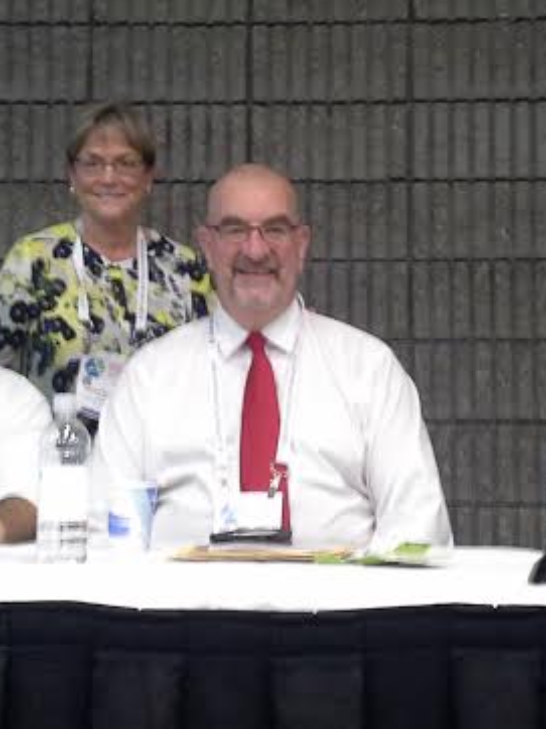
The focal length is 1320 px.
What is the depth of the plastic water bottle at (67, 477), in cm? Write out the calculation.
Edges: (66, 393), (62, 560)
Physical size ≈ 26.1 cm
Apparent size = sqrt((66 - 62)^2 + (560 - 393)^2) = 167 px
Distance = focal length * physical size / apparent size = 1320 * 26.1 / 167 = 206.3 cm
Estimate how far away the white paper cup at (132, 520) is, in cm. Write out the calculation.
Edges: (140, 482), (141, 550)
Physical size ≈ 12.3 cm
Apparent size = sqrt((141 - 140)^2 + (550 - 482)^2) = 68 px
Distance = focal length * physical size / apparent size = 1320 * 12.3 / 68 = 238.8 cm
